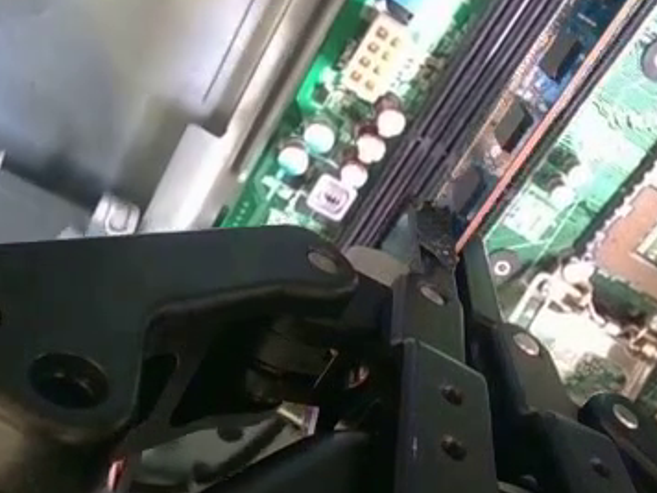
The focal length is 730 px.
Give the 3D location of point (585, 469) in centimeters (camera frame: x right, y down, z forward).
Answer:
(3.2, 2.8, 8.7)

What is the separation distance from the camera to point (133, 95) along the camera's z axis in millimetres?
225

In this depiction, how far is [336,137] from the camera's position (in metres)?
0.203

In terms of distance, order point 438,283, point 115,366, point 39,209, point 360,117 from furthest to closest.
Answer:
point 39,209 > point 360,117 > point 438,283 > point 115,366

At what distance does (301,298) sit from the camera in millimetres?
106

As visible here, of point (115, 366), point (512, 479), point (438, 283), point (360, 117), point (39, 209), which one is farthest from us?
point (39, 209)

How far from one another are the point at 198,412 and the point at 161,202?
5.28 inches

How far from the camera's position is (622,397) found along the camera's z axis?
0.117 m

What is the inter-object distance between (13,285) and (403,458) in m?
0.045

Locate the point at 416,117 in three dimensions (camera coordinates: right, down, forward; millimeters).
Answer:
(24, -35, 199)

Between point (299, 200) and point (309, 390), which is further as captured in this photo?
point (299, 200)

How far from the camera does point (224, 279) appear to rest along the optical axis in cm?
9.8

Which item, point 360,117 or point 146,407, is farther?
point 360,117

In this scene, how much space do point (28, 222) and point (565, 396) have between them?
161 millimetres

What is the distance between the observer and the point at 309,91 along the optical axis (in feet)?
0.671

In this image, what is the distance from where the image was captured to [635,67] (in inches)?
7.64

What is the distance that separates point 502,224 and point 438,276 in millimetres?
90

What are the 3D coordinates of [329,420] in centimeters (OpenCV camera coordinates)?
(0.0, 2.6, 10.9)

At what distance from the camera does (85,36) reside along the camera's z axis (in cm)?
21.9

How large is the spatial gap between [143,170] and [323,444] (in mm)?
166

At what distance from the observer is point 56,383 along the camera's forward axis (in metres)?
0.073

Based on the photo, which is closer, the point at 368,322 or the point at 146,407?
the point at 146,407

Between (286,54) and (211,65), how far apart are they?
0.93 inches
